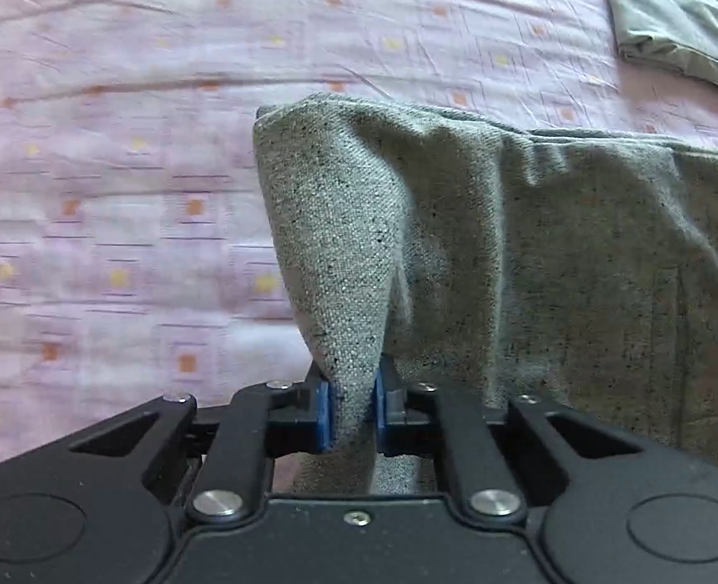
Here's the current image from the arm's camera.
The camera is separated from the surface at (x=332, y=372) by 12.6 cm.
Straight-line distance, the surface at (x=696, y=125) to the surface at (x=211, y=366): 41.0 cm.
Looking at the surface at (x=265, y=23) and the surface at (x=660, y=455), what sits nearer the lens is the surface at (x=660, y=455).
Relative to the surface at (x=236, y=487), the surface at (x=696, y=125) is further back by 24.0 cm.
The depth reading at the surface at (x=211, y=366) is 22.2 cm.
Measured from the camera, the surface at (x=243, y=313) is 23.4 cm away.
